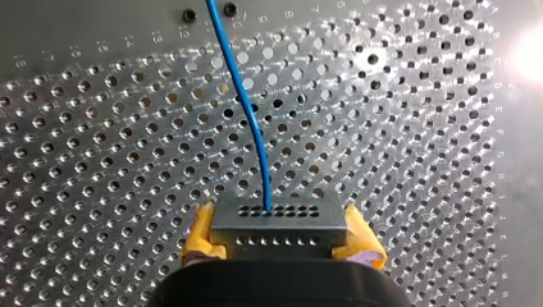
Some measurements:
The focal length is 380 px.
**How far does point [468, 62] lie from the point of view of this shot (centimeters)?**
Somewhere near 31.3 centimeters.

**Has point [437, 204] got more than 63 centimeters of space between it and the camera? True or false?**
False.

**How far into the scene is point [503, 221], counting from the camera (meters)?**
The depth is 0.350 meters.

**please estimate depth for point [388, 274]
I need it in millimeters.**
It's 355 millimeters away.

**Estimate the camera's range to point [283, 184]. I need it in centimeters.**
It's roughly 32.3 centimeters from the lens.

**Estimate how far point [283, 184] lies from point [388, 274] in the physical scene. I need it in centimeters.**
Estimated: 13.2 centimeters.

